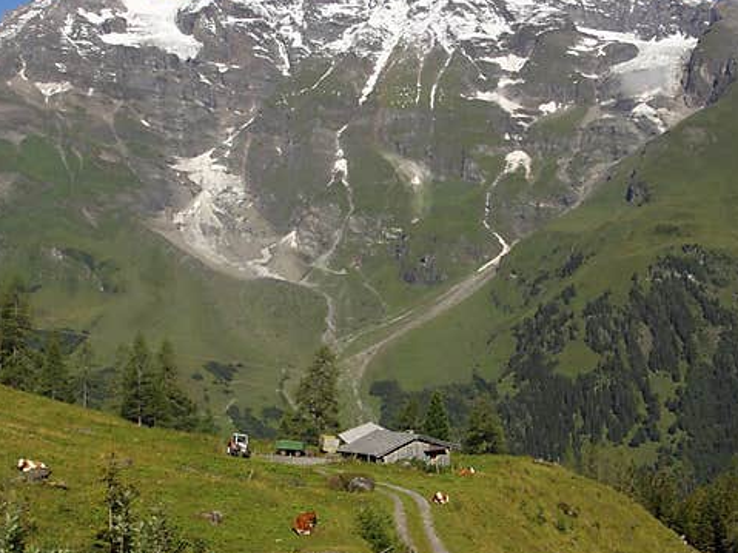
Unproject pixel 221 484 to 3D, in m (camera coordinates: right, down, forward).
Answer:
(-8.31, 11.73, 48.77)

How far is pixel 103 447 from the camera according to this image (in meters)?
53.7

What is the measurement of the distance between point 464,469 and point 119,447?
31161 mm

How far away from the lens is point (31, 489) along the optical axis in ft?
126

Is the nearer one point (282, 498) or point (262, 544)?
point (262, 544)

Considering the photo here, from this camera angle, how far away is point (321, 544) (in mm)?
39777

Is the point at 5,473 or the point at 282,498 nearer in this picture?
the point at 5,473

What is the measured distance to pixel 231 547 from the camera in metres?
36.1

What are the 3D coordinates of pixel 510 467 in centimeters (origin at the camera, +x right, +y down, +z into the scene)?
(1246, 1687, 7630)

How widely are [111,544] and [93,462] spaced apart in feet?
108

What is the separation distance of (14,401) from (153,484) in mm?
25190

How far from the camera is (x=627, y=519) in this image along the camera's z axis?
234ft

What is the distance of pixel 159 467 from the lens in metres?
50.8

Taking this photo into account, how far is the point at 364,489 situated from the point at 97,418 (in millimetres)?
23641

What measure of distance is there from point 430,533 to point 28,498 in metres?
22.5

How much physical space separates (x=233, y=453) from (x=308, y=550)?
33.0m

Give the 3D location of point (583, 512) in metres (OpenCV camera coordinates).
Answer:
(16.61, 18.33, 67.01)

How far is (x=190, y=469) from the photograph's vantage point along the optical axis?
53471 mm

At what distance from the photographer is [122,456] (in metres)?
49.9

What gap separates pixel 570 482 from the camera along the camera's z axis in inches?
2902
